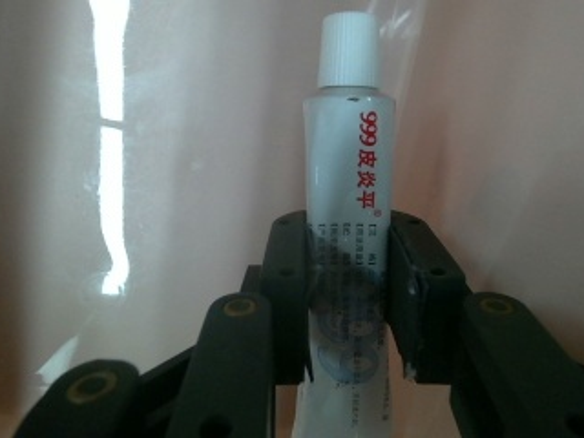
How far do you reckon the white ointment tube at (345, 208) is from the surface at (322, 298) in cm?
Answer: 2.2 cm
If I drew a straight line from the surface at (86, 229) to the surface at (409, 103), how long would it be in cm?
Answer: 12.9 cm
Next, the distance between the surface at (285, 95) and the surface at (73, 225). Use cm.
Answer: 8.8 cm
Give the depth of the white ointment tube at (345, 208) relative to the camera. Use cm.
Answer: 9.0 cm
